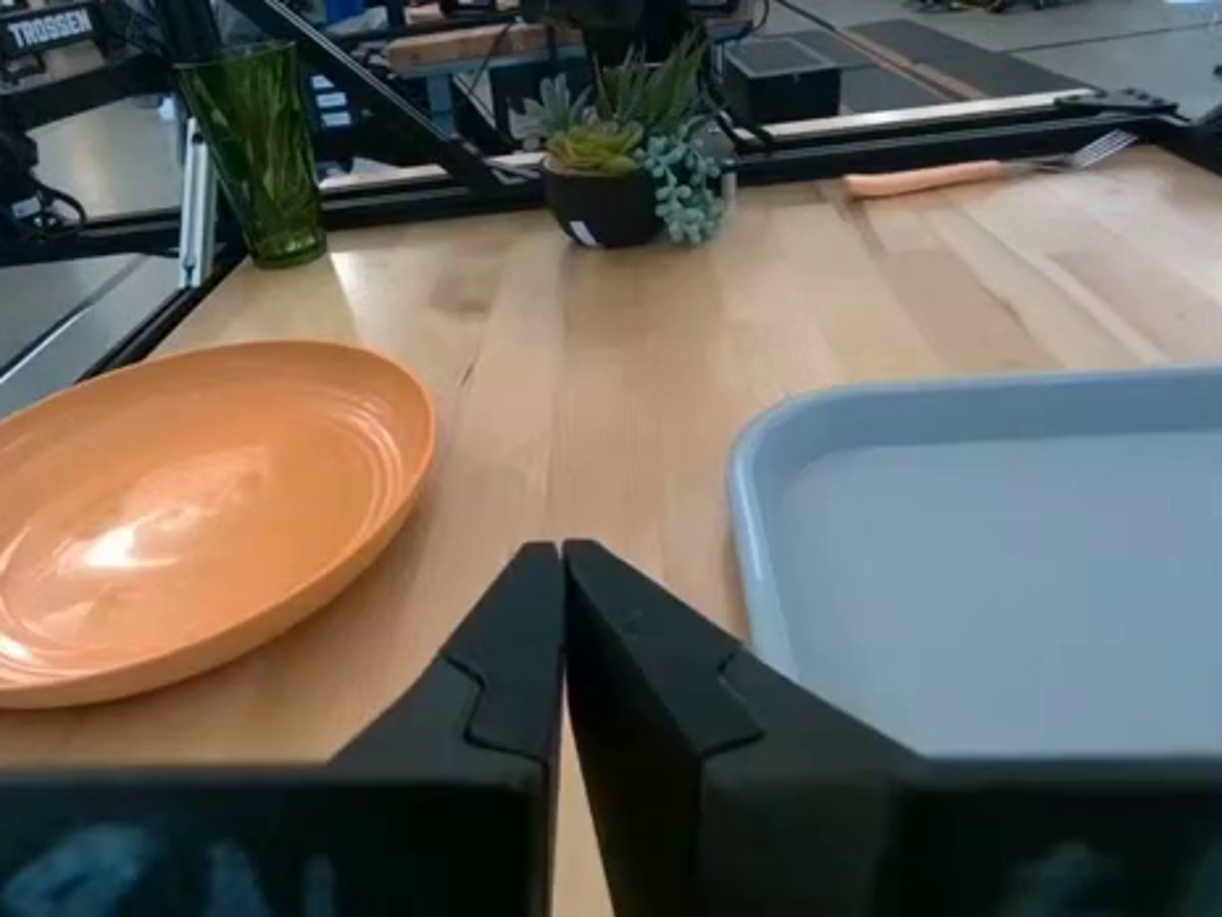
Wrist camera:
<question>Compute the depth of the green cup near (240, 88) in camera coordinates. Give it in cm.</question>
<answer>About 64.1cm.</answer>
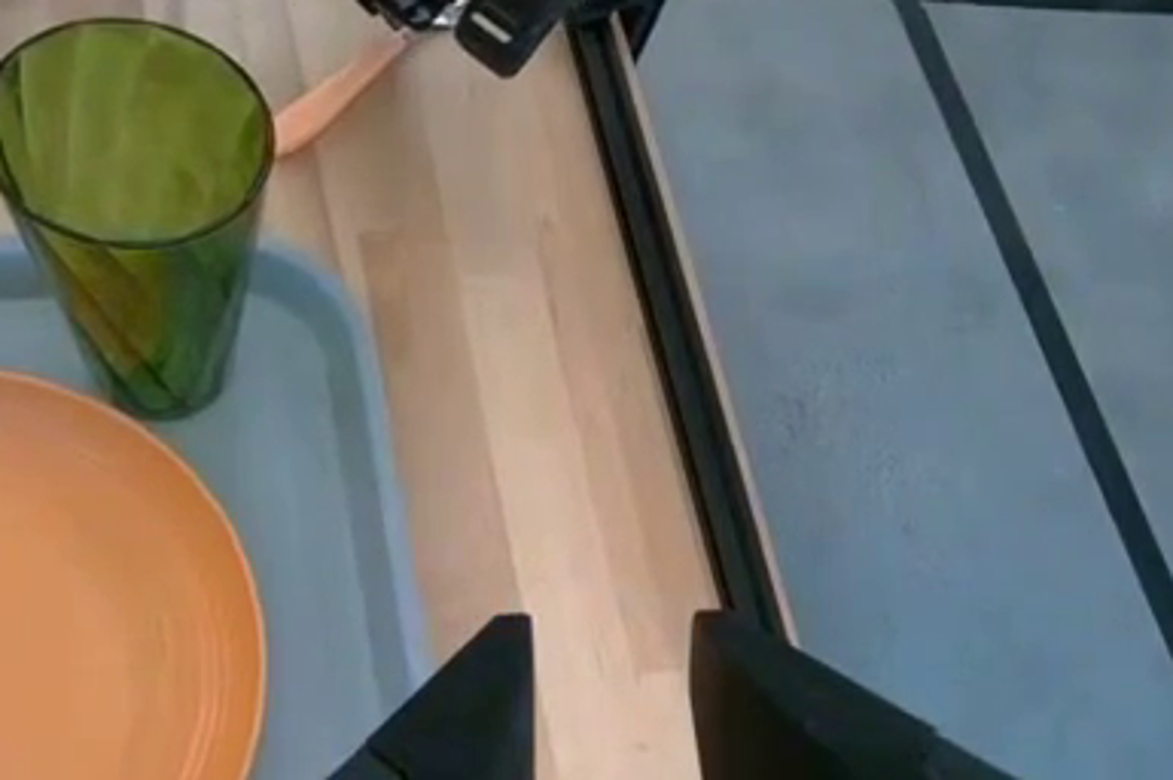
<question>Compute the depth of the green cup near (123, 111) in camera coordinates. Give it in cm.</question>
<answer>About 34.7cm.</answer>
